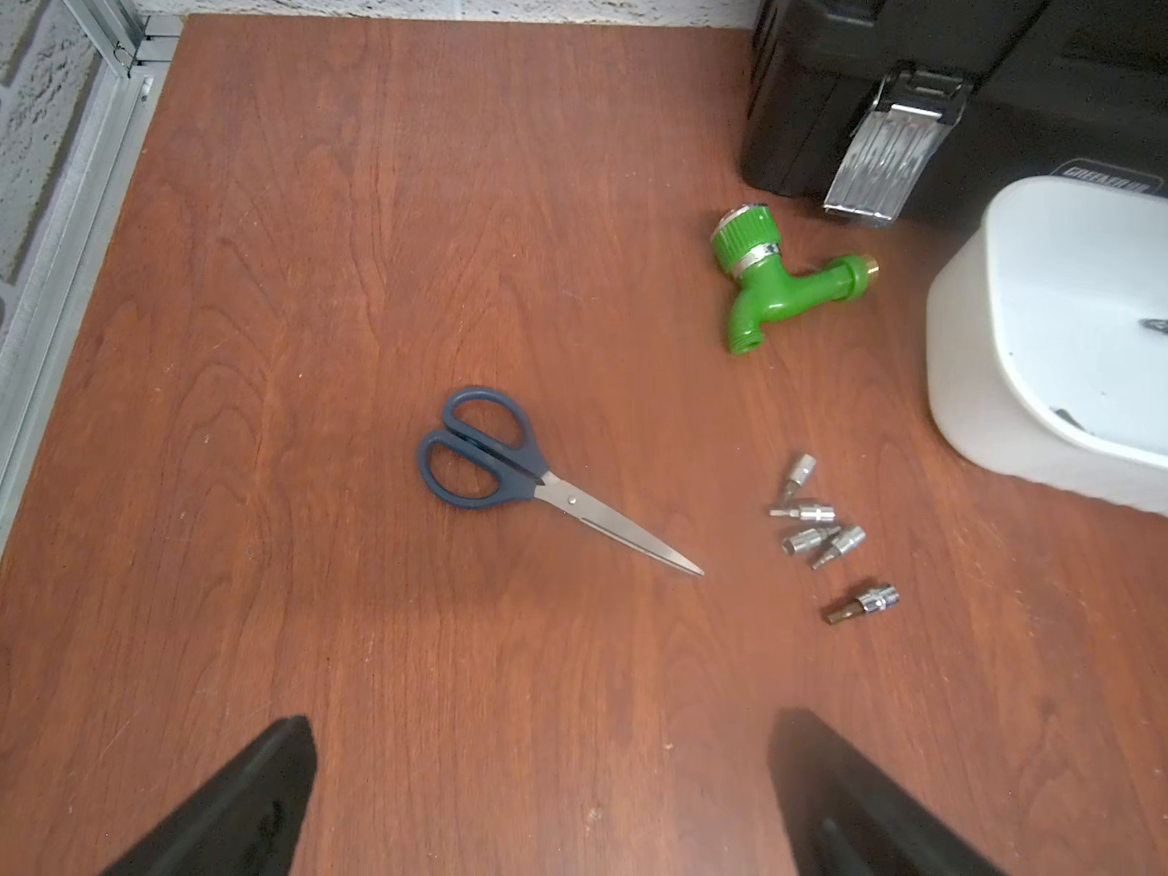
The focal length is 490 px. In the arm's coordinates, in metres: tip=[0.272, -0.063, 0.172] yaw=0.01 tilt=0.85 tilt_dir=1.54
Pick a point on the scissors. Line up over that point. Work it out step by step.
Scissors: at (521, 469)
Going straight down, the gripper lands at: (535, 688)
Gap right in the picture: about -0.008 m
Gap up in the picture: about 0.105 m
Picture right, in the arm's axes = (cos(yaw), sin(yaw)) = (cos(0.01), sin(0.01)) = (1.000, 0.010)
Picture up, in the arm's axes = (-sin(yaw), cos(yaw)) = (-0.010, 1.000)
Move = gap right * picture right + gap up * picture up = -0.008 * (1.000, 0.010) + 0.105 * (-0.010, 1.000) = (-0.009, 0.105) m
New position = tip + move = (0.272, -0.063) + (-0.009, 0.105) = (0.263, 0.042) m
Distance to move = sqrt((-0.009)^2 + 0.105^2) = 0.105 m
Lined up to begin with (within 0.02 m)? 0.105 >= 0.02, so no
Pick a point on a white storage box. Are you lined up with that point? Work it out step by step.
White storage box: at (1076, 399)
Going straight down, the gripper lands at: (535, 688)
Gap right in the picture: about 0.338 m
Gap up in the picture: about 0.151 m
Picture right, in the arm's axes = (cos(yaw), sin(yaw)) = (cos(0.01), sin(0.01)) = (1.000, 0.010)
Picture up, in the arm's axes = (-sin(yaw), cos(yaw)) = (-0.010, 1.000)
Move = gap right * picture right + gap up * picture up = 0.338 * (1.000, 0.010) + 0.151 * (-0.010, 1.000) = (0.336, 0.154) m
New position = tip + move = (0.272, -0.063) + (0.336, 0.154) = (0.608, 0.091) m
Distance to move = sqrt(0.336^2 + 0.154^2) = 0.370 m
Lined up (within 0.02 m)? 0.370 >= 0.02, so no
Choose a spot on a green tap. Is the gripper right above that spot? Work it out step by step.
Green tap: at (774, 296)
Going straight down, the gripper lands at: (535, 688)
Gap right in the picture: about 0.146 m
Gap up in the picture: about 0.205 m
Picture right, in the arm's axes = (cos(yaw), sin(yaw)) = (cos(0.01), sin(0.01)) = (1.000, 0.010)
Picture up, in the arm's axes = (-sin(yaw), cos(yaw)) = (-0.010, 1.000)
Move = gap right * picture right + gap up * picture up = 0.146 * (1.000, 0.010) + 0.205 * (-0.010, 1.000) = (0.144, 0.206) m
New position = tip + move = (0.272, -0.063) + (0.144, 0.206) = (0.416, 0.143) m
Distance to move = sqrt(0.144^2 + 0.206^2) = 0.251 m
Lined up (within 0.02 m)? 0.251 >= 0.02, so no
